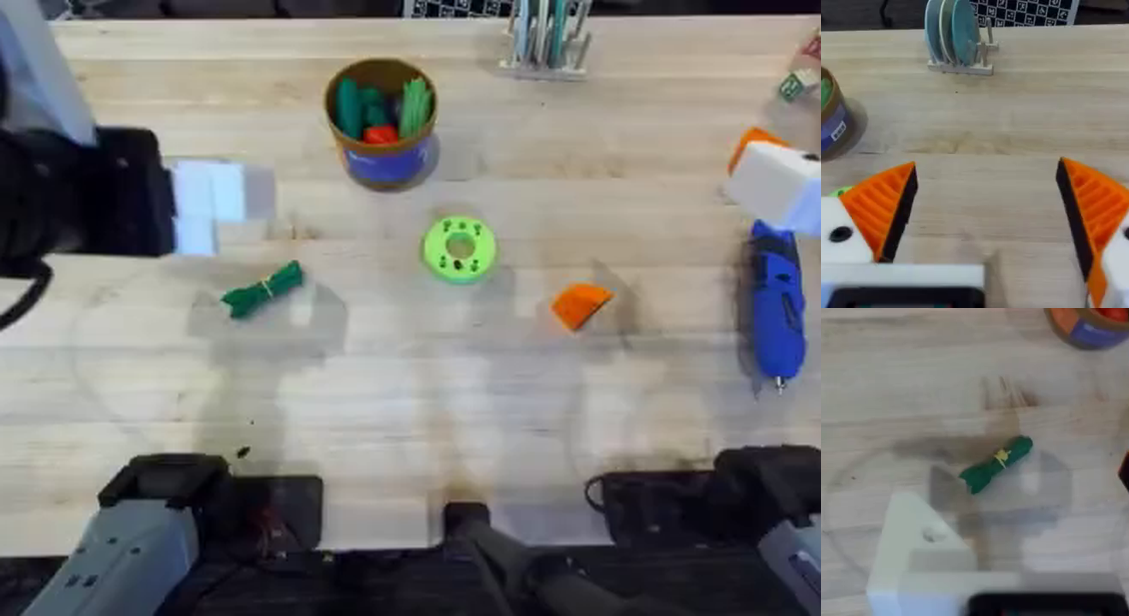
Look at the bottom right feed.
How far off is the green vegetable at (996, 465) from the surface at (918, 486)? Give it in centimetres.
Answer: Measured in 3D, the distance from the surface at (918, 486) to the green vegetable at (996, 465) is 10.7 centimetres.
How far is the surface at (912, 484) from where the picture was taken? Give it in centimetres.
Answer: The surface at (912, 484) has a depth from the camera of 41.2 centimetres.
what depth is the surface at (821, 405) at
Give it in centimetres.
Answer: Looking through the camera, the surface at (821, 405) is about 41.8 centimetres away.
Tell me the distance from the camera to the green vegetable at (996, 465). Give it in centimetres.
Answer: The range from the camera to the green vegetable at (996, 465) is 40.8 centimetres.
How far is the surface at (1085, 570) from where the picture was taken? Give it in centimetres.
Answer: From the viewpoint of this photo, the surface at (1085, 570) is 41.4 centimetres away.
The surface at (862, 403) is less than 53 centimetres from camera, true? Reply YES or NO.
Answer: YES
